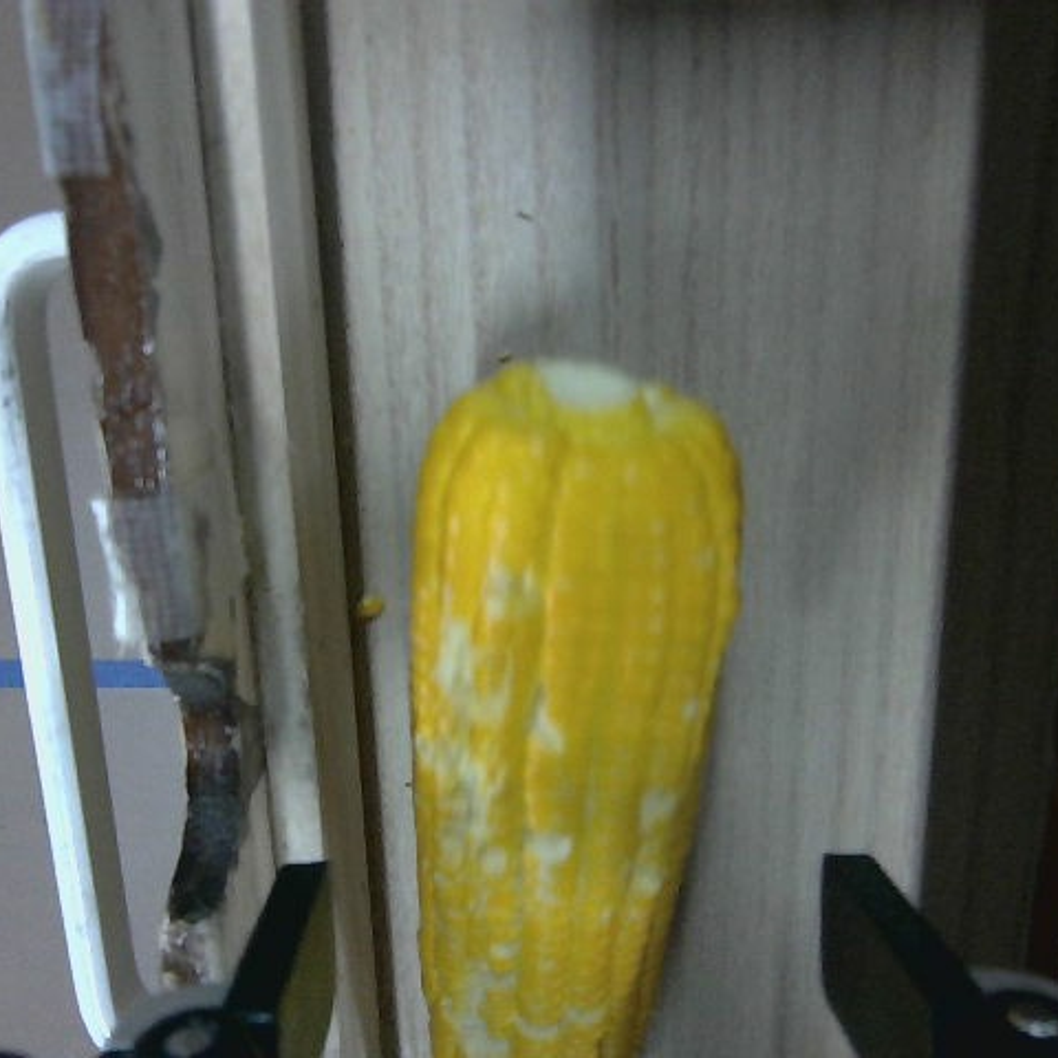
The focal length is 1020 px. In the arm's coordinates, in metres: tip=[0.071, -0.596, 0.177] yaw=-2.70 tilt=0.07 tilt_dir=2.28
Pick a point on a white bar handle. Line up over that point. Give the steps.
White bar handle: pixel (18, 270)
Going straight down, the gripper lands at: (571, 894)
Gap right in the image ≈ -0.087 m
Gap up in the image ≈ 0.100 m
Image right, in the arm's axes = (cos(yaw), sin(yaw)) = (cos(-2.70), sin(-2.70)) = (-0.904, -0.427)
Image up, in the arm's axes = (-sin(yaw), cos(yaw)) = (0.427, -0.904)
Move = gap right * image right + gap up * image up = -0.087 * (-0.904, -0.427) + 0.100 * (0.427, -0.904) = (0.121, -0.053) m
Goal = tip + move = (0.071, -0.596) + (0.121, -0.053) = (0.192, -0.649) m
Distance to move = sqrt(0.121^2 + (-0.053)^2) = 0.132 m
Lined up to begin with (within 0.02 m)? 0.132 >= 0.02, so no
